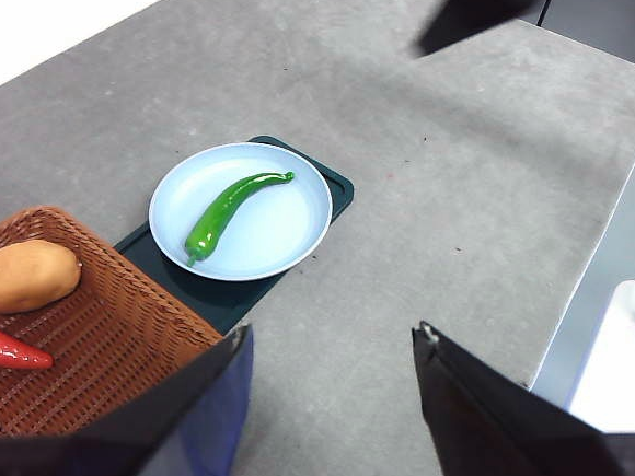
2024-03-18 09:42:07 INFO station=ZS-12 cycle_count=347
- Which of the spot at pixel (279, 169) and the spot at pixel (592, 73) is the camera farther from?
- the spot at pixel (592, 73)
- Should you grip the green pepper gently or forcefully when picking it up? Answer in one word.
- Gently
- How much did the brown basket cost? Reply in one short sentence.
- I can't tell the basket's price from a photo.
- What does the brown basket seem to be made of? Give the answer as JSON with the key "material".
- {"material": "woven wicker or wicker-like plastic"}
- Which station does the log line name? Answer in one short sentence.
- The log line names station ZS-12.
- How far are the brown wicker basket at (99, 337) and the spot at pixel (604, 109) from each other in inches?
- 29.0 in
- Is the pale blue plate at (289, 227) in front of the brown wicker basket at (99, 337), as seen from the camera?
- no
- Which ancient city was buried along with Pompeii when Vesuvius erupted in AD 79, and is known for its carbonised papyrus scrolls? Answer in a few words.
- Herculaneum
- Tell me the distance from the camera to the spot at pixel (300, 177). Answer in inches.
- 24.2 in
